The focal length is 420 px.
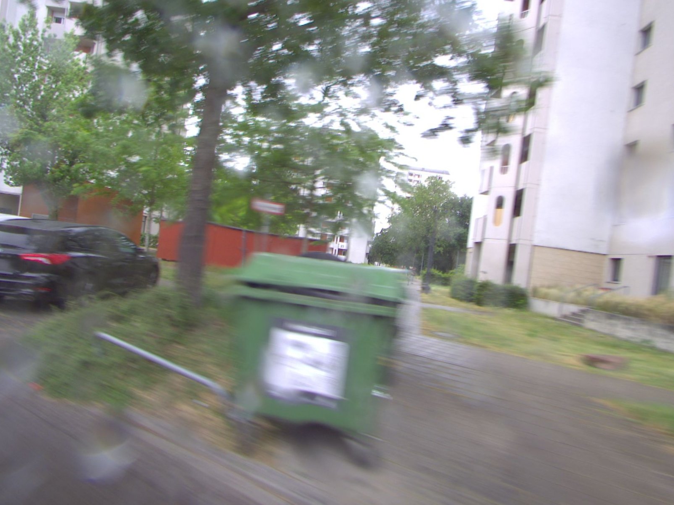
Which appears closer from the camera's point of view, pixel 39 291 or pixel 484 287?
pixel 39 291

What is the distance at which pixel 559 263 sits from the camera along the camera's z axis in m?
20.2

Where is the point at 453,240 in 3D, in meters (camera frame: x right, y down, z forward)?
(21.97, -2.26, 78.94)

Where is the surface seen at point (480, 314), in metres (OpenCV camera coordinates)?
(5.17, 2.19, 15.07)

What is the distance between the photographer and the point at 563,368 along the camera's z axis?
7.36m

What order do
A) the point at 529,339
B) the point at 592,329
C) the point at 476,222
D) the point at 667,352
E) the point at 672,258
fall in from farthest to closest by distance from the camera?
the point at 476,222, the point at 672,258, the point at 592,329, the point at 667,352, the point at 529,339

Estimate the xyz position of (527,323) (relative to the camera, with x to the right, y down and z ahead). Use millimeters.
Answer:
(6222, 2249, 13632)

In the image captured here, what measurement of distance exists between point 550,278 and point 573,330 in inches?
280

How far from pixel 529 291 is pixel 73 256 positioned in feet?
62.3

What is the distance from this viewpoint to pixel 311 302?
9.52 feet

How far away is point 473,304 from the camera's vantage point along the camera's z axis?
784 inches

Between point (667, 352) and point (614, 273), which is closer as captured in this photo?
point (667, 352)

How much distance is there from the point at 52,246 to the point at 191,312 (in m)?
2.86

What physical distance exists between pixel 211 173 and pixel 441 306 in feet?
42.7

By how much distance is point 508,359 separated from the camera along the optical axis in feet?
24.8

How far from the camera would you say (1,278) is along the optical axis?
6.34 m

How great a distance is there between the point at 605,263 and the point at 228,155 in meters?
18.3

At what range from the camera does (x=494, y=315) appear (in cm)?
1485

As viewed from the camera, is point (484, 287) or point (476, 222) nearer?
point (484, 287)

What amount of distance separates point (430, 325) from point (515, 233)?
41.0 feet

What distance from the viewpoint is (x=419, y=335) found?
8.59 metres

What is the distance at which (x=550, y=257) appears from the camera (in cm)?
2023

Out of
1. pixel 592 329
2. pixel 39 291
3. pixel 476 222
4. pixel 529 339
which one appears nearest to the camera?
pixel 39 291
